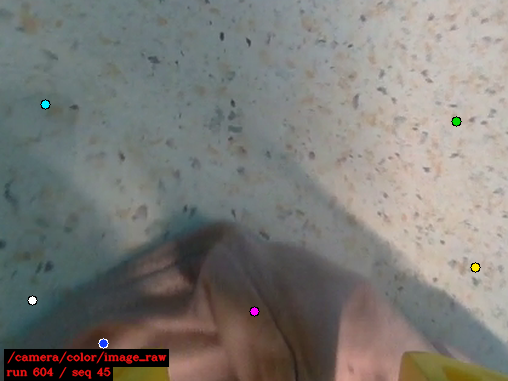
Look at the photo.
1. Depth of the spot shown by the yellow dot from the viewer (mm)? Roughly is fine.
about 164 millimetres
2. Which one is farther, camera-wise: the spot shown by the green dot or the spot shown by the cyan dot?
the spot shown by the green dot
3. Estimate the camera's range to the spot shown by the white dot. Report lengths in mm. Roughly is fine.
about 100 millimetres
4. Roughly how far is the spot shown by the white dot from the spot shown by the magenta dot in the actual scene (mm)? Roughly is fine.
about 47 millimetres
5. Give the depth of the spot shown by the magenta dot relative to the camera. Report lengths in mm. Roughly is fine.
about 103 millimetres
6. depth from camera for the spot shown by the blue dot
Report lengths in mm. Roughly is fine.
about 102 millimetres
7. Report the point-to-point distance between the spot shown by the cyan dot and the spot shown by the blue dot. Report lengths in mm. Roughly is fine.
about 51 millimetres
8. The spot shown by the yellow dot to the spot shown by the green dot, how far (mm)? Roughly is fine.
about 53 millimetres
